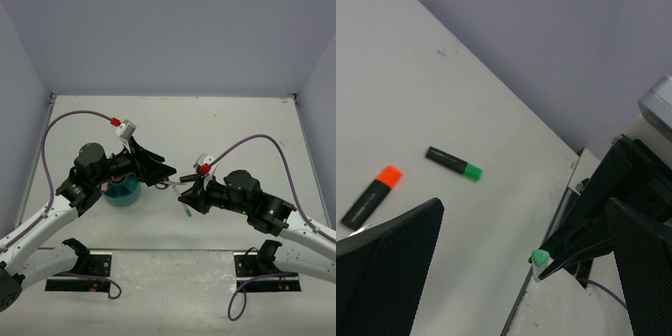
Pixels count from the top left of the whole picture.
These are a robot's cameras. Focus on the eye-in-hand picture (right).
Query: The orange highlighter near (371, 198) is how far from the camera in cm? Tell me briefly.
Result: Close to 37.5 cm.
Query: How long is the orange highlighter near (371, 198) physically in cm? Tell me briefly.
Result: 10.7 cm or so.
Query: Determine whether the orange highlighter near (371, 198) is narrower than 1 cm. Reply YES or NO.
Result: NO.
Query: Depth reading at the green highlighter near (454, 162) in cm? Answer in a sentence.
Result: That's 49.1 cm.
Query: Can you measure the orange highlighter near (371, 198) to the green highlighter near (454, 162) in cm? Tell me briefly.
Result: ~15.2 cm
